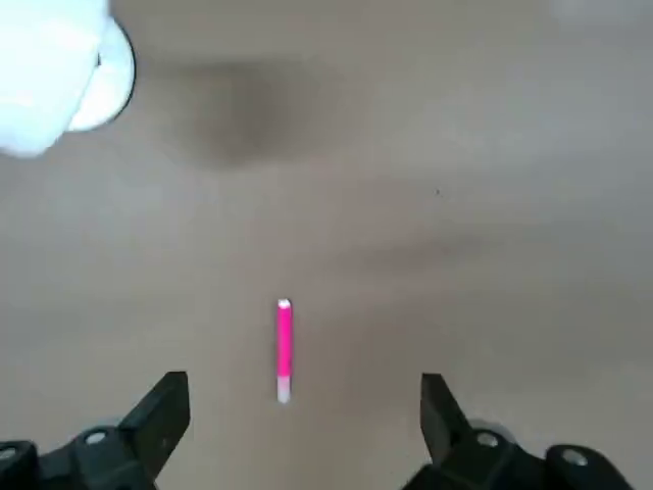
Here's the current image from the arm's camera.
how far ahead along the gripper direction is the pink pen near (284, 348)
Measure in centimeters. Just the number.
32.5
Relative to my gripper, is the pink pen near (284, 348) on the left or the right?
left
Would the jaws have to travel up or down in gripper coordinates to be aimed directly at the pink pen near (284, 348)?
down
